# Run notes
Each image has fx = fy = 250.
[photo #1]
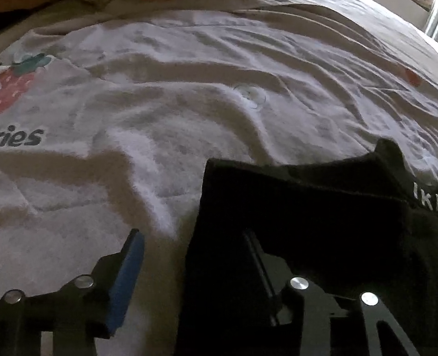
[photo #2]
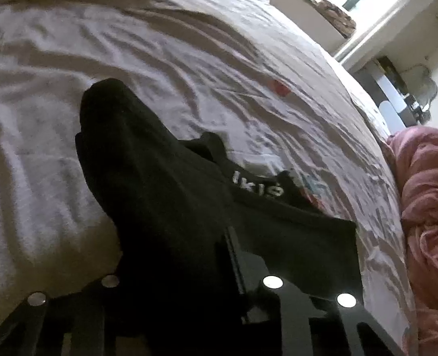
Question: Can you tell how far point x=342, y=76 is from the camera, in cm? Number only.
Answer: 126.7

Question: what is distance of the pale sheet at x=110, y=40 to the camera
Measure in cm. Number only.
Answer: 27.5

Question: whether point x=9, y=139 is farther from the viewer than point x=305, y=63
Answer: No

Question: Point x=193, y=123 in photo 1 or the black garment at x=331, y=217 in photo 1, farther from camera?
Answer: point x=193, y=123 in photo 1

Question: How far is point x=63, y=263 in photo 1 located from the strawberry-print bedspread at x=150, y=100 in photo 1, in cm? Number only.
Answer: 13.6

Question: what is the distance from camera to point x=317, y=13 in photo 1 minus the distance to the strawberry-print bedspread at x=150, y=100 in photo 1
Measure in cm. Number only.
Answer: 15.1

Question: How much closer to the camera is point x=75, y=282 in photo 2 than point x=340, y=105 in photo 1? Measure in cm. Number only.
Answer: 8.3

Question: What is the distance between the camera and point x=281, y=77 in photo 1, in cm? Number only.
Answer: 23.4

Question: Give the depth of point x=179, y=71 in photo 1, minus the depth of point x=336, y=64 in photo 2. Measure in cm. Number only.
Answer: -118.0

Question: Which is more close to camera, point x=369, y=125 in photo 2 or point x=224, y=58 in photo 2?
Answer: point x=224, y=58 in photo 2

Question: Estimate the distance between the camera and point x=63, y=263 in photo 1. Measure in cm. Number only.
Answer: 11.6

